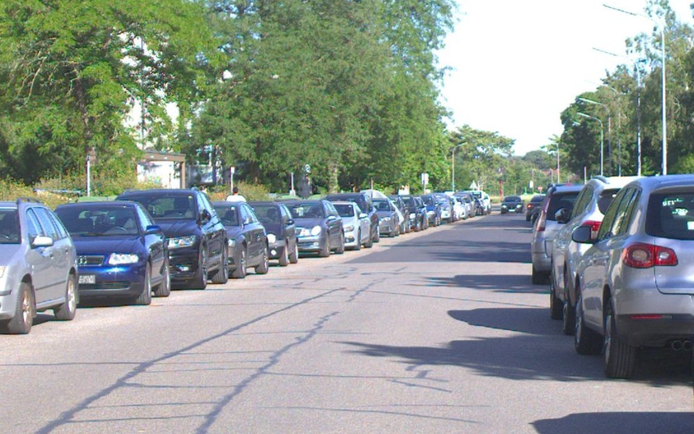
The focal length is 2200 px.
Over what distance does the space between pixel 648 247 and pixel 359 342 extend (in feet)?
17.0

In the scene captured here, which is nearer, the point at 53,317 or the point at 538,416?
the point at 538,416

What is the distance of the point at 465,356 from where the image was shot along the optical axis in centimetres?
2064

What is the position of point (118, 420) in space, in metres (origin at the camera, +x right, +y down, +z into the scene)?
(-1.55, 1.37, 14.87)

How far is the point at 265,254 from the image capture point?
132 feet

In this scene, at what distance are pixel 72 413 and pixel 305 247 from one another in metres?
32.6

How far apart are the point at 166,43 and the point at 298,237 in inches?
650

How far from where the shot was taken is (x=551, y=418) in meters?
15.1

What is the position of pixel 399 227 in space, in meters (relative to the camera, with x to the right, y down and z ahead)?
(1.66, 0.33, 70.39)

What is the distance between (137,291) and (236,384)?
1148 centimetres

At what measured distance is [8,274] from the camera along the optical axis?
76.4 ft

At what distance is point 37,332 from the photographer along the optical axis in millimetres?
23518

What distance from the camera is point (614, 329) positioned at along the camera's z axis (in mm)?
18948

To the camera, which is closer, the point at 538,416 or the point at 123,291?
the point at 538,416

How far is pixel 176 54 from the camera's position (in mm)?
68425

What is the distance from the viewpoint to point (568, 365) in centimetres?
1956

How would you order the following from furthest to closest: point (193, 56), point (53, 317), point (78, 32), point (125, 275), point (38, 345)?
1. point (193, 56)
2. point (78, 32)
3. point (125, 275)
4. point (53, 317)
5. point (38, 345)

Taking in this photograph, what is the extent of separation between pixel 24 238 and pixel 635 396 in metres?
11.1

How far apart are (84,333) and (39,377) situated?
19.3ft

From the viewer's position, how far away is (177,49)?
2471 inches

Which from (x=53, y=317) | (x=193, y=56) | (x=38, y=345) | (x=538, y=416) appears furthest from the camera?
(x=193, y=56)

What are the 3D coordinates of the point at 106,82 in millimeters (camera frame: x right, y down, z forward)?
(-7570, -4200, 69304)

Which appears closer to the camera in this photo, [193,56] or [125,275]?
[125,275]
